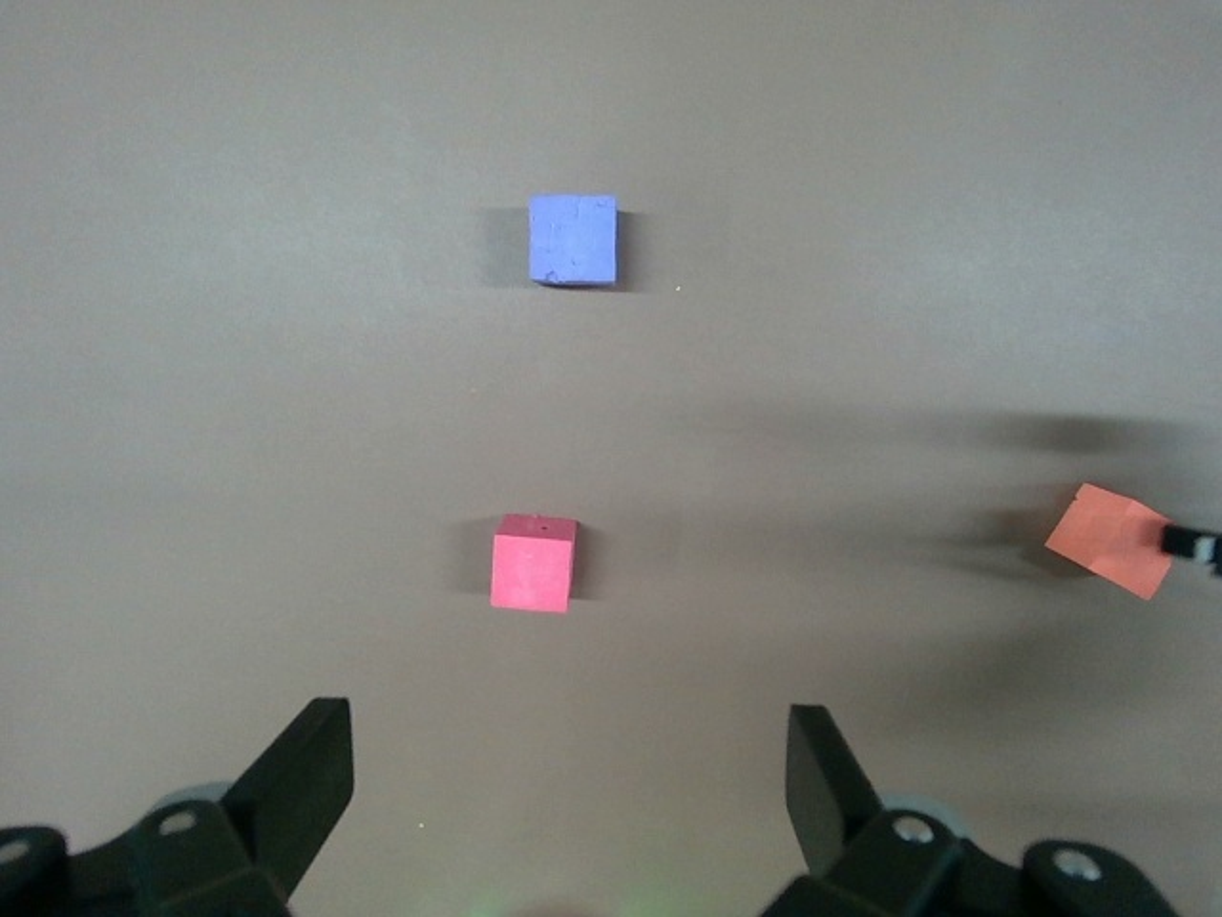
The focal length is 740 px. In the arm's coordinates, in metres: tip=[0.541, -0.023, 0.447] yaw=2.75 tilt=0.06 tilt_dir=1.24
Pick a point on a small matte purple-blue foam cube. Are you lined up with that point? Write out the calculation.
Small matte purple-blue foam cube: at (569, 224)
Spot straight below the gripper: (602, 459)
Error right in the image ≈ -0.017 m
Error up in the image ≈ 0.177 m
Image right, in the arm's axes = (cos(yaw), sin(yaw)) = (cos(2.75), sin(2.75)) = (-0.924, 0.382)
Image up, in the arm's axes = (-sin(yaw), cos(yaw)) = (-0.382, -0.924)
Move = error right × image right + error up × image up = -0.017 × (-0.924, 0.382) + 0.177 × (-0.382, -0.924) = (-0.052, -0.170) m
New position = tip + move = (0.541, -0.023) + (-0.052, -0.170) = (0.489, -0.193) m
Distance to move = √((-0.052)² + (-0.170)²) = 0.178 m
Lined up (within 0.02 m)? 0.178 ≥ 0.02, so no
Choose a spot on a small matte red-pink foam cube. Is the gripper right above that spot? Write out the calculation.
Small matte red-pink foam cube: at (531, 545)
Spot straight below the gripper: (602, 459)
Error right in the image ≈ -0.054 m
Error up in the image ≈ -0.057 m
Image right, in the arm's axes = (cos(yaw), sin(yaw)) = (cos(2.75), sin(2.75)) = (-0.924, 0.382)
Image up, in the arm's axes = (-sin(yaw), cos(yaw)) = (-0.382, -0.924)
Move = error right × image right + error up × image up = -0.054 × (-0.924, 0.382) + (-0.057) × (-0.382, -0.924) = (0.072, 0.032) m
New position = tip + move = (0.541, -0.023) + (0.072, 0.032) = (0.613, 0.009) m
Distance to move = √(0.072² + 0.032²) = 0.079 m
Lined up (within 0.02 m)? 0.079 ≥ 0.02, so no
